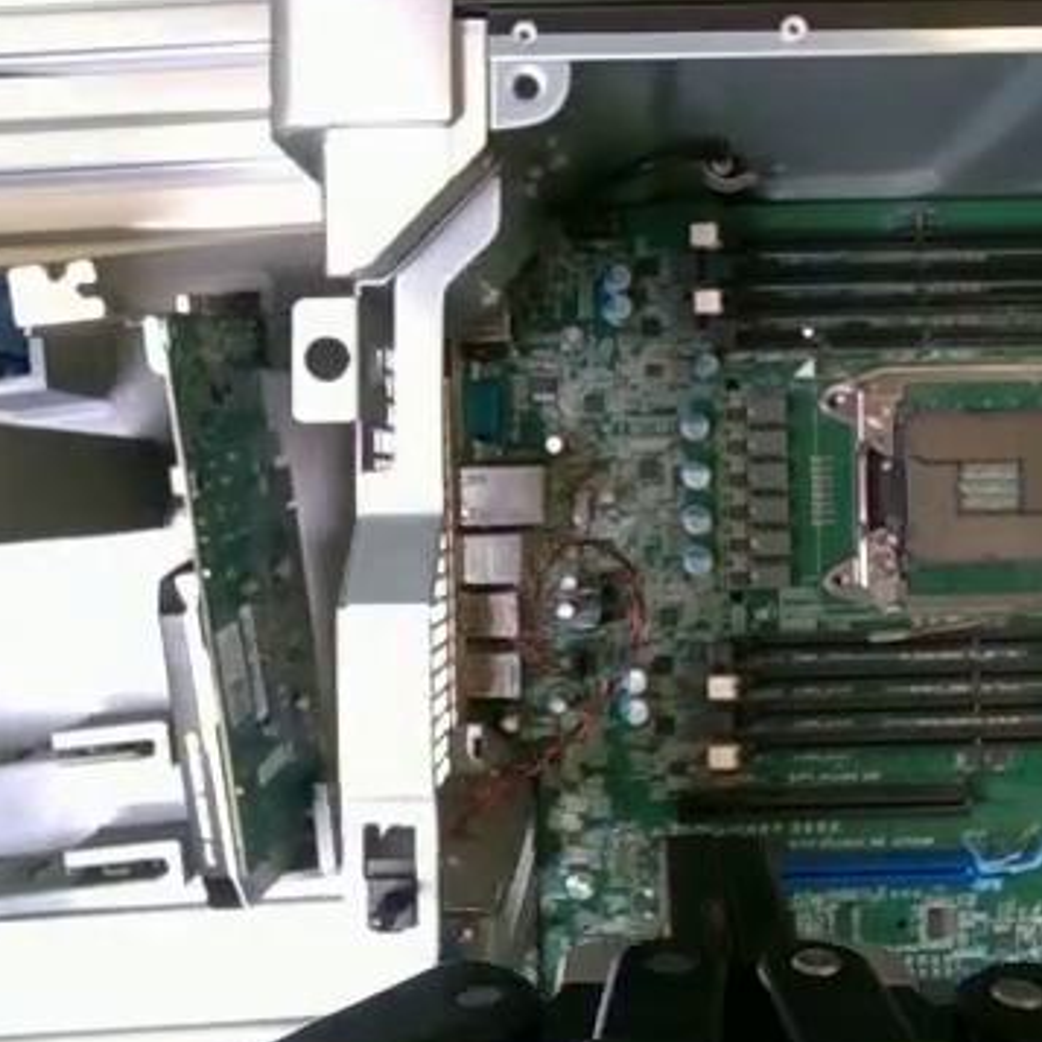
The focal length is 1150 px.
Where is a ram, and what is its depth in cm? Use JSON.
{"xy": [246, 608], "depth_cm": 31.1}
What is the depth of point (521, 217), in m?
0.283
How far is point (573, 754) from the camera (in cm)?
35.8
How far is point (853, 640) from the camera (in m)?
0.355
